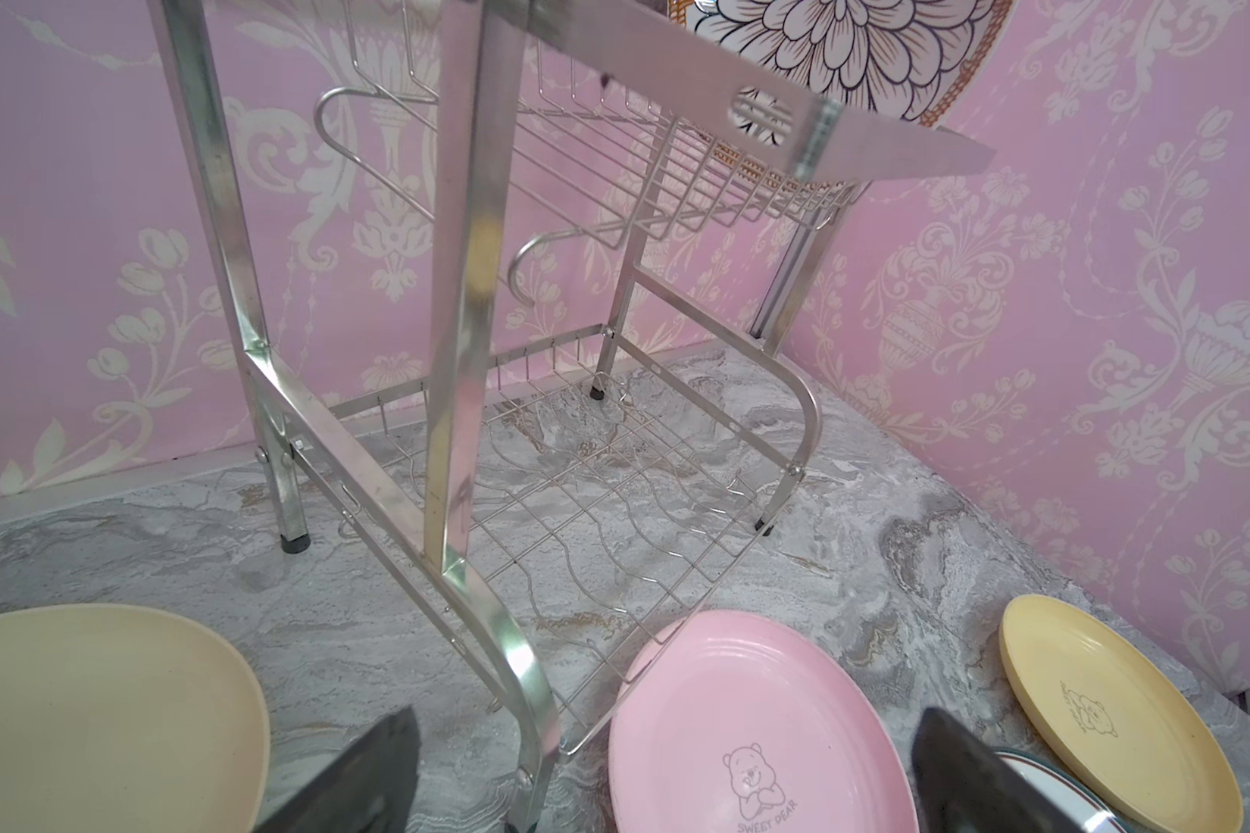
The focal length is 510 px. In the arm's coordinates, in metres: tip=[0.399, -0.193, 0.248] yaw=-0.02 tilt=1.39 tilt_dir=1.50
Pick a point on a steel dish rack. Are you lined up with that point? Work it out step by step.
Steel dish rack: pixel (464, 316)
Spot straight below the gripper: below the picture
Offset right in the picture ≈ -0.063 m
Offset up in the picture ≈ 0.087 m
Picture right, in the arm's axes = (cos(yaw), sin(yaw)) = (cos(-0.02), sin(-0.02)) = (1.000, -0.020)
Picture up, in the arm's axes = (-sin(yaw), cos(yaw)) = (0.020, 1.000)
Move = offset right * picture right + offset up * picture up = -0.063 * (1.000, -0.020) + 0.087 * (0.020, 1.000) = (-0.061, 0.088) m
Goal = tip + move = (0.399, -0.193) + (-0.061, 0.088) = (0.338, -0.105) m
Length of the move = sqrt((-0.061)^2 + 0.088^2) = 0.107 m
Lined up (within 0.02 m)? 0.107 >= 0.02, so no
